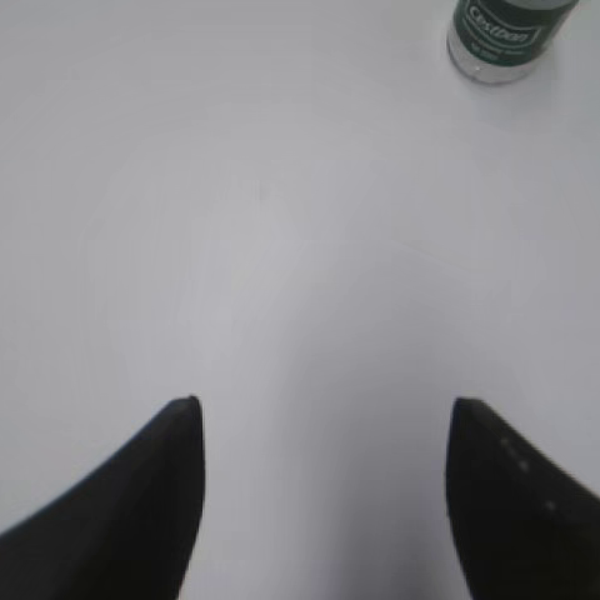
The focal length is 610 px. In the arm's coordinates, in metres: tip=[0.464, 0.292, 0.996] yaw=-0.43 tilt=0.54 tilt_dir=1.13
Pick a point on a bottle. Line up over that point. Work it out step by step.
Bottle: at (499, 38)
Going straight down, the gripper lands at: (311, 405)
Offset right in the image ≈ 0.096 m
Offset up in the image ≈ 0.192 m
Image right, in the arm's axes = (cos(yaw), sin(yaw)) = (cos(-0.43), sin(-0.43)) = (0.909, -0.417)
Image up, in the arm's axes = (-sin(yaw), cos(yaw)) = (0.417, 0.909)
Move = offset right × image right + offset up × image up = 0.096 × (0.909, -0.417) + 0.192 × (0.417, 0.909) = (0.167, 0.134) m
New position = tip + move = (0.464, 0.292) + (0.167, 0.134) = (0.631, 0.426) m
Length of the move = √(0.167² + 0.134²) = 0.214 m
Lined up already (within 0.02 m)? 0.214 ≥ 0.02, so no
